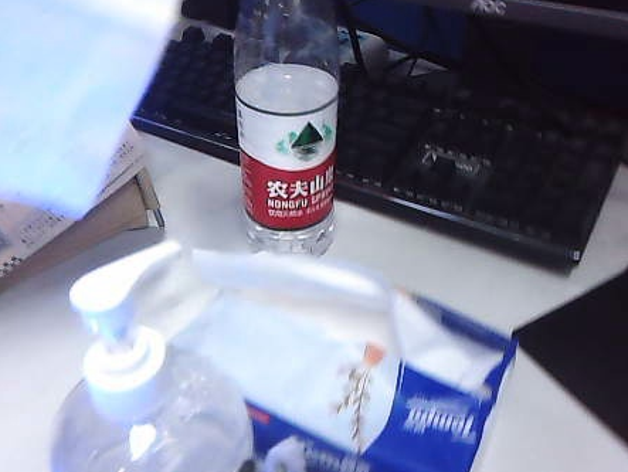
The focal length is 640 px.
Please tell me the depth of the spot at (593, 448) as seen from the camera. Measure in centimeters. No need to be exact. Approximately 35cm.
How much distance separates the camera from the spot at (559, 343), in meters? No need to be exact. Estimated at 0.40m.
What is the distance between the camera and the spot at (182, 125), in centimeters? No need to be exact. That's 56cm.
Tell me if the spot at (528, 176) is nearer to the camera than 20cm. nope
